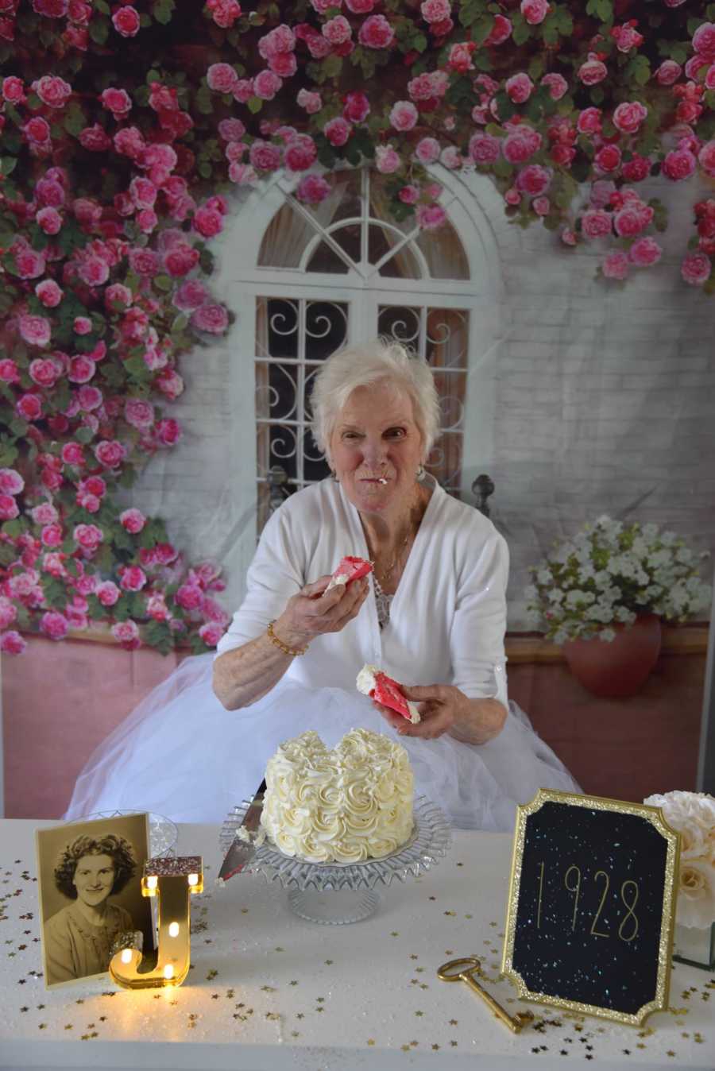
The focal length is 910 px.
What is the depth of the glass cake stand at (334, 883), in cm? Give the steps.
Edge pixels: (220, 844), (448, 845)
Real size ≈ 34.4 cm
Size in pixels = √((448 − 220)² + (845 − 844)²) = 228 px
Distance from the camera = focal length × real size ÷ size in pixels = 910 × 34.4 ÷ 228 = 137.3 cm
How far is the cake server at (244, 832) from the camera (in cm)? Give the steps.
Edge pixels: (265, 783), (221, 880)
Real size ≈ 17.5 cm
Size in pixels = √((265 − 221)² + (880 − 783)²) = 107 px
Distance from the camera = focal length × real size ÷ size in pixels = 910 × 17.5 ÷ 107 = 148.8 cm
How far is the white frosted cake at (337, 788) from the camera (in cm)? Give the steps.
Edge pixels: (263, 797), (415, 797)
Real size ≈ 22.1 cm
Size in pixels = 415 − 263 = 152 px
Distance from the camera = focal length × real size ÷ size in pixels = 910 × 22.1 ÷ 152 = 132.3 cm
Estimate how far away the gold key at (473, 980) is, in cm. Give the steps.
Edge pixels: (448, 961), (532, 1023)
Real size ≈ 14.4 cm
Size in pixels = √((532 − 448)² + (1023 − 961)²) = 104 px
Distance from the camera = focal length × real size ÷ size in pixels = 910 × 14.4 ÷ 104 = 126.0 cm
